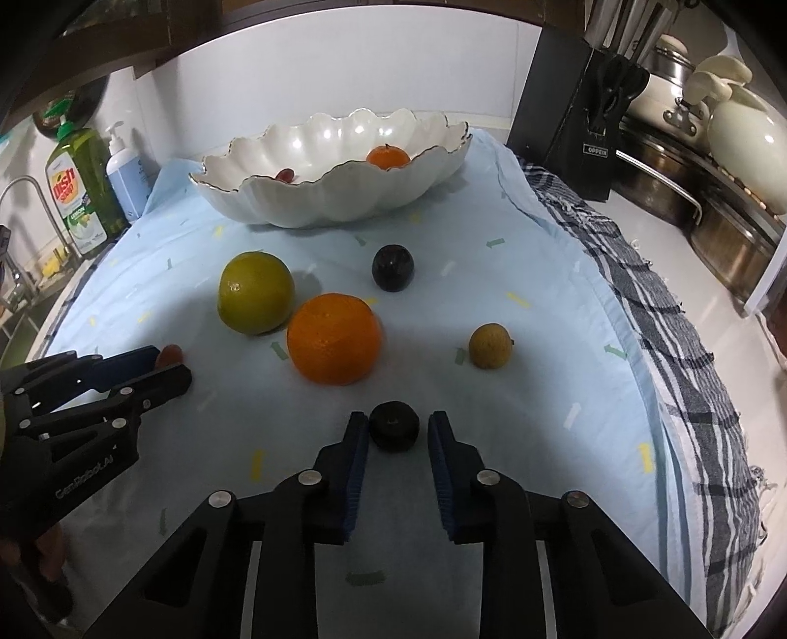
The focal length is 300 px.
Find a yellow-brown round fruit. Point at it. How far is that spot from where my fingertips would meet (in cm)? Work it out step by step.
Where the fingertips would meet: at (400, 422), depth ~ 12.9 cm
Yellow-brown round fruit: at (490, 349), depth ~ 14.2 cm
Forward = object depth - fingertip depth = 14.2 - 12.9 = 1.3 cm
Right of the fingertips ~ 4.4 cm
Down from the fingertips ~ -3.1 cm
Total distance = sqrt(forward**2 + right**2 + down**2) = sqrt(1.3**2 + 4.4**2 + (-3.1)**2) = 5.5 cm
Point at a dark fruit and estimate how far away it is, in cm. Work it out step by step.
Position in the image: (392, 267)
Edges: (393, 244), (393, 291)
Span in pixels = 291 - 244 = 47 px
Actual span ~ 3.0 cm
Depth = focal length * actual span / span in pixels = 300 * 3.0 / 47 = 19.1 cm
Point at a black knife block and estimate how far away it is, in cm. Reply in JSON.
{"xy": [550, 134], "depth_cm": 27.5}
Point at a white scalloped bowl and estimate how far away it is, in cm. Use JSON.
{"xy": [337, 187], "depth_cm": 17.9}
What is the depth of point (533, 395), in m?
0.136
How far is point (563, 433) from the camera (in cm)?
12.3
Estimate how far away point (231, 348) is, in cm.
16.2
